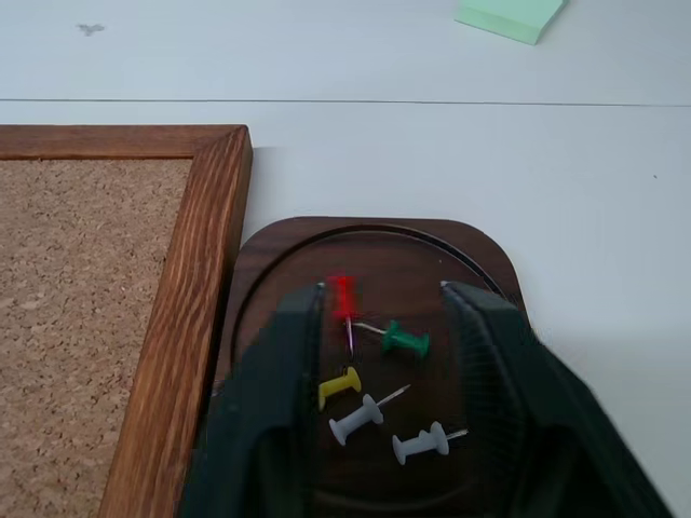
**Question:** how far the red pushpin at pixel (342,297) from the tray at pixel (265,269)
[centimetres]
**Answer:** roughly 3 cm

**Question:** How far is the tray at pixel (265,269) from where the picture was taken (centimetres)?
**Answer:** roughly 14 cm

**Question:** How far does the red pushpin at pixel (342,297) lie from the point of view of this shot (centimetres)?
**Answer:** roughly 14 cm

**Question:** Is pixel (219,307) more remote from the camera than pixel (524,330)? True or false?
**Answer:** true

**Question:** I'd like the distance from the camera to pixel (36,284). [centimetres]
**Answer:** roughly 13 cm

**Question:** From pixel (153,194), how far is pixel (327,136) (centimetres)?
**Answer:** roughly 9 cm

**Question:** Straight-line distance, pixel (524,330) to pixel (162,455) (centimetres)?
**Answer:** roughly 9 cm

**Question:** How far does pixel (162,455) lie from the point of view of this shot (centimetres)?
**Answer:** roughly 11 cm

